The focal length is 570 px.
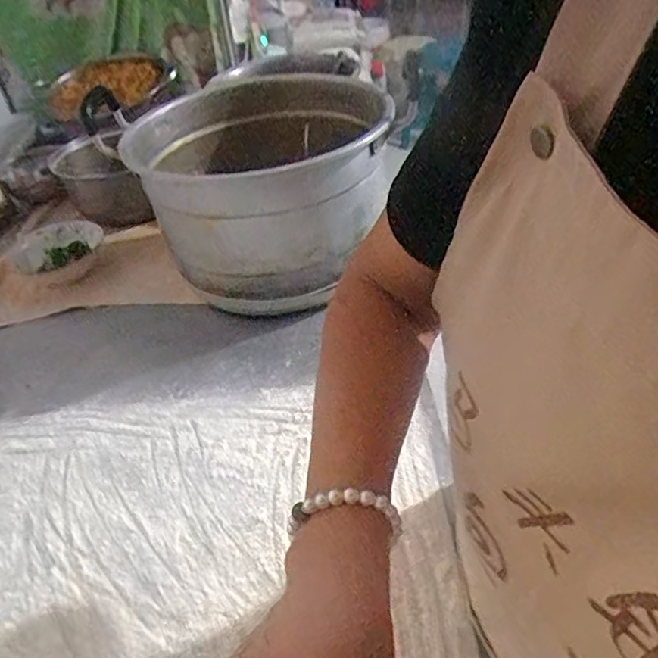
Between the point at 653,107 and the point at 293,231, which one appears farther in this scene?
the point at 293,231

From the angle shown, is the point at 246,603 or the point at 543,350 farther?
the point at 246,603

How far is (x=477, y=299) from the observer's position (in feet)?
0.861

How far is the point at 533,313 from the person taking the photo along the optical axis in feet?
0.726

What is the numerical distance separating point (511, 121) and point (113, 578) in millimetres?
496

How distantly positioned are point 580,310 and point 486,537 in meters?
0.155

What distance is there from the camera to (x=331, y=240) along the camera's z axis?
717 millimetres

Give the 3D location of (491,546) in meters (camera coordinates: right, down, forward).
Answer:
(0.084, 0.112, 0.294)

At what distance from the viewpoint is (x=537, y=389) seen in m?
0.219

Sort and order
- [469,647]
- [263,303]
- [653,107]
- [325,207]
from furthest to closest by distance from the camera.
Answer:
[263,303]
[325,207]
[469,647]
[653,107]

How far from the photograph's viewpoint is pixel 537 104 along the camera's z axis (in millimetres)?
216

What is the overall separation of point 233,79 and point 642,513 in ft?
4.514

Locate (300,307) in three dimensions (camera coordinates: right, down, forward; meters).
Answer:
(-0.038, -0.028, 0.772)

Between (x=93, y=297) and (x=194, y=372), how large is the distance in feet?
0.856

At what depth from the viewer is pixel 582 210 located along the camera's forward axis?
186 millimetres

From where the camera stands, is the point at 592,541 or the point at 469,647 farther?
the point at 469,647

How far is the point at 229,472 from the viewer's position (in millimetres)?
587

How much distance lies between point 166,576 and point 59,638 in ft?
0.314

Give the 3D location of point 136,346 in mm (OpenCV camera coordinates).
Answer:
(-254, 23, 758)

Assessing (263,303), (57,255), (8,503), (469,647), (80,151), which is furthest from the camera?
(80,151)

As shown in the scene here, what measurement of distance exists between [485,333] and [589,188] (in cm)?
9.0

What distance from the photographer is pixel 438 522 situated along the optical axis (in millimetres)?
526

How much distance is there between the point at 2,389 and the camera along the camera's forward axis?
730mm
